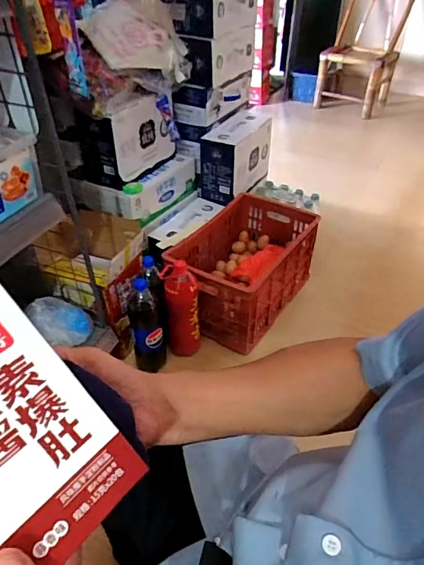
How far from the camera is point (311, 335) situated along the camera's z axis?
129.9cm

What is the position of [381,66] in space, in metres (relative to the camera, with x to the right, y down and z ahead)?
(0.819, -1.037, 2.101)

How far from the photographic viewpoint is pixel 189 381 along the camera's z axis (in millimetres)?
385

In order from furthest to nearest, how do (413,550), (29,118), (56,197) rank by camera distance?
1. (56,197)
2. (29,118)
3. (413,550)

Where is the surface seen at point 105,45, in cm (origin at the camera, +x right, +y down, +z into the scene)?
(-27.1, -60.2, 113.5)

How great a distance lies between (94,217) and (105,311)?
269 mm

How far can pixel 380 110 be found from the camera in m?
2.308

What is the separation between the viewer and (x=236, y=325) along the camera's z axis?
1.238 metres

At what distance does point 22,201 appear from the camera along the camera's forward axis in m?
0.852

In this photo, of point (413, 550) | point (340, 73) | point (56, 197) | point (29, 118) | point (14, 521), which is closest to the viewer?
point (14, 521)

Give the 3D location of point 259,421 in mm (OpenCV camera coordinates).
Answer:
(44, 127, 382)

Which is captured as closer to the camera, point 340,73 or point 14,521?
point 14,521

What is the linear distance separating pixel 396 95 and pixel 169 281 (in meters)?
1.879

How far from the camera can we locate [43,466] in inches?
9.17

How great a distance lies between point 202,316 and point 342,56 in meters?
1.589

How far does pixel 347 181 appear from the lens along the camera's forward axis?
1.914 metres

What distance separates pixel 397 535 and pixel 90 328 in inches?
36.78

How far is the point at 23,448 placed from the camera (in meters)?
0.231

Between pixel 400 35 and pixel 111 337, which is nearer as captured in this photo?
pixel 111 337

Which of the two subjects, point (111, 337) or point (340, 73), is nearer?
point (111, 337)

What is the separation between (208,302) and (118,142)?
20.03 inches

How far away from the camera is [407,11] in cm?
198.8

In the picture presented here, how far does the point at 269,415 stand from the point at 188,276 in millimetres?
760
